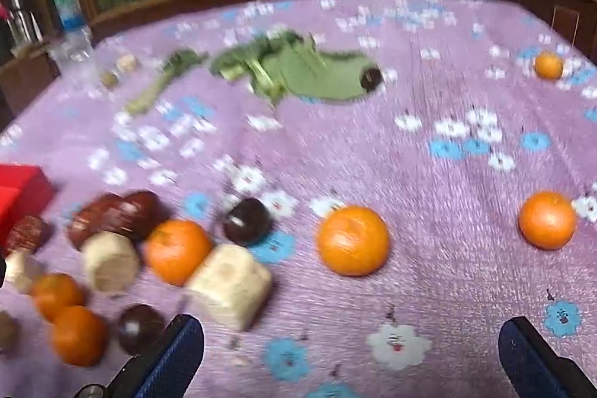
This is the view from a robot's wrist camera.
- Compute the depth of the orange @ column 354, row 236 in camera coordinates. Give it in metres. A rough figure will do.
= 0.17
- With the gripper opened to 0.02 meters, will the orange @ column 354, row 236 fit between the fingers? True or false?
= false
